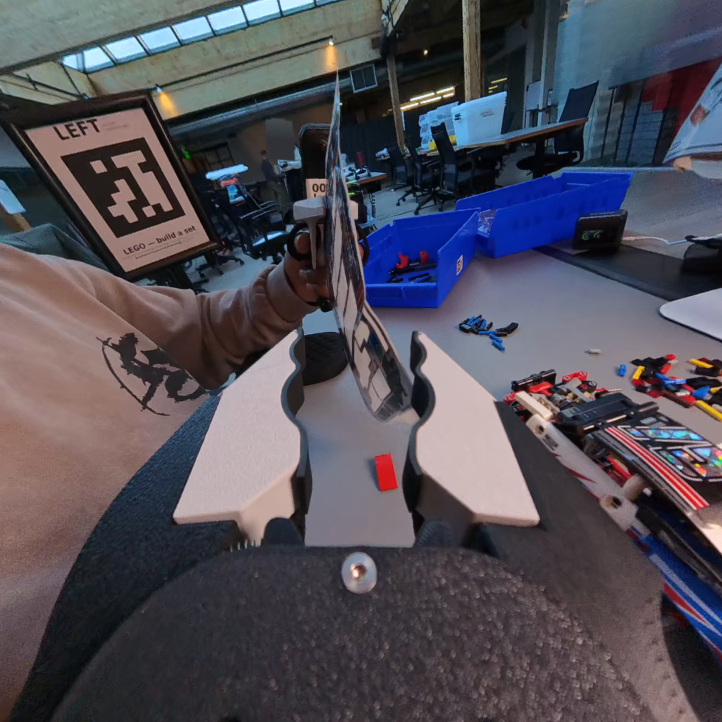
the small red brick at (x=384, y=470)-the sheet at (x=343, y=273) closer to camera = The sheet
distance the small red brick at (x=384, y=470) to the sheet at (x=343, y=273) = 19.0 cm
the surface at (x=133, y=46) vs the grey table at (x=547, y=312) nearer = The grey table at (x=547, y=312)
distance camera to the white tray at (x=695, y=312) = 36.7 cm
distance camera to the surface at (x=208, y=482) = 6.8 cm
